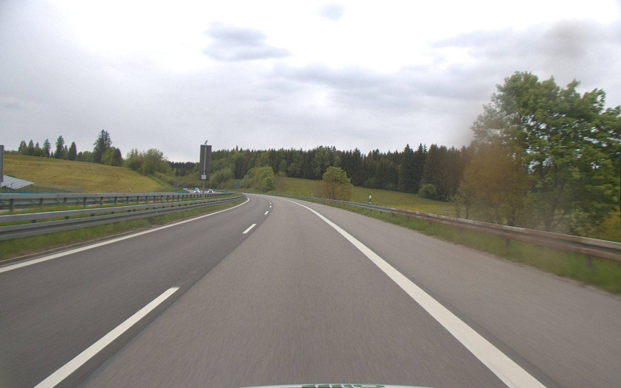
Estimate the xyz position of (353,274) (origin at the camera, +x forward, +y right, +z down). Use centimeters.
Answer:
(975, 71, 150)

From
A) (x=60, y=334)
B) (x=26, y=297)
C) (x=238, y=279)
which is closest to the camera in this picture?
(x=60, y=334)

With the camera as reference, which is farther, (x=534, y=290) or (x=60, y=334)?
(x=534, y=290)

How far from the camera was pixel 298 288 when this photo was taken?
8.32 metres

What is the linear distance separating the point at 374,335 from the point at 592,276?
5672 mm

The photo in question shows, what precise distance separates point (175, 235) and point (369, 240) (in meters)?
7.11

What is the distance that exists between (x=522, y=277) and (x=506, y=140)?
50.4 ft

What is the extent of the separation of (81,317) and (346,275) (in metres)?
4.85

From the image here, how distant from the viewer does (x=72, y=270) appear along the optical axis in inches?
411

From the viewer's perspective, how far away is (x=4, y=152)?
4817 centimetres

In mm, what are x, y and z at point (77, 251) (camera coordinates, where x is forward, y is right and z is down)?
(13633, -6208, 1513)

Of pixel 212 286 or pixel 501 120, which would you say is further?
pixel 501 120

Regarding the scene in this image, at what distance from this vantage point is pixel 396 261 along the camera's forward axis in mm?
11821

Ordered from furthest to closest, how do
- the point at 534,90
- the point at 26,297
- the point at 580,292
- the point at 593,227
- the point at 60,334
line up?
the point at 534,90
the point at 593,227
the point at 580,292
the point at 26,297
the point at 60,334

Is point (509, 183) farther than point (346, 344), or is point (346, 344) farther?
point (509, 183)

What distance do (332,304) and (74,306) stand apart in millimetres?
3522

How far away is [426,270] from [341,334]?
5.02 m

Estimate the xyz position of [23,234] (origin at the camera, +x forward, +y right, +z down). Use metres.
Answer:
(12.80, -7.16, 1.03)

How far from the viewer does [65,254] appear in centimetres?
1311

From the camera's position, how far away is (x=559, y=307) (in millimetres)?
7078

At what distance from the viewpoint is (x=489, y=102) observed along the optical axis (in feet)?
94.8

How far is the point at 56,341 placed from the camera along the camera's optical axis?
543 centimetres

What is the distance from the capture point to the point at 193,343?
547cm
